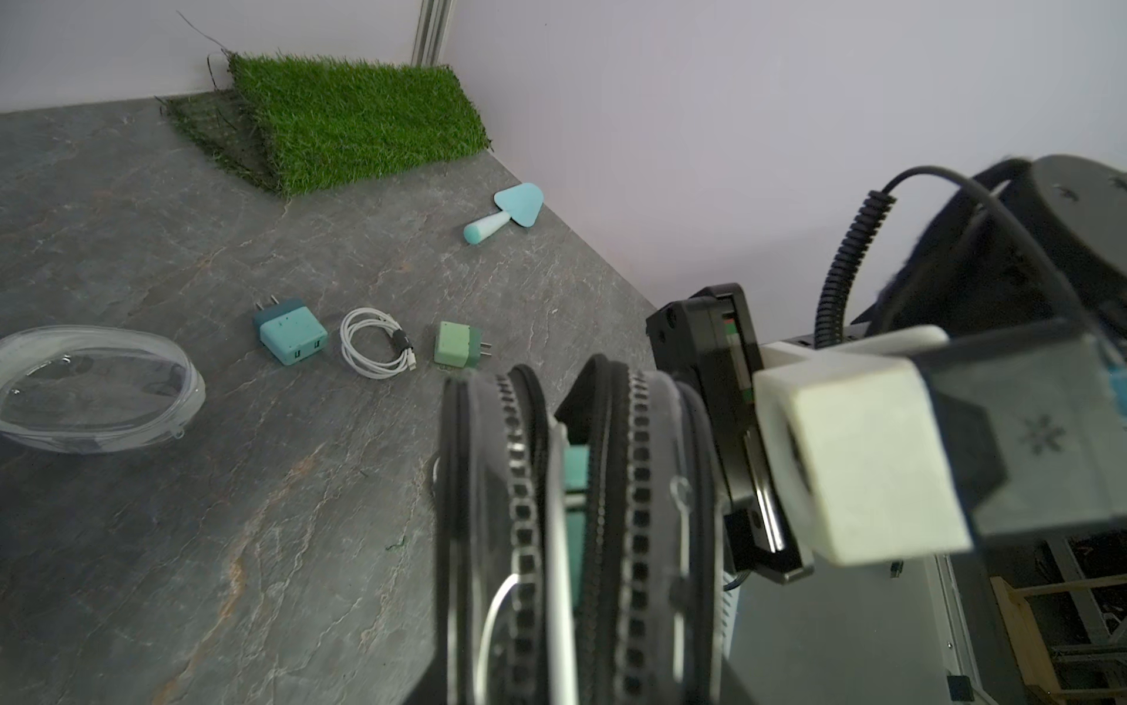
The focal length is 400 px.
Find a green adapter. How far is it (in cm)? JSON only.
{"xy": [459, 343], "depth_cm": 43.4}
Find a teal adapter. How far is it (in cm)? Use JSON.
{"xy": [291, 331], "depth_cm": 35.3}
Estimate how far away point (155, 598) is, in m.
0.252
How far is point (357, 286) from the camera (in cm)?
43.9
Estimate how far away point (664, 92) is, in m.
0.591
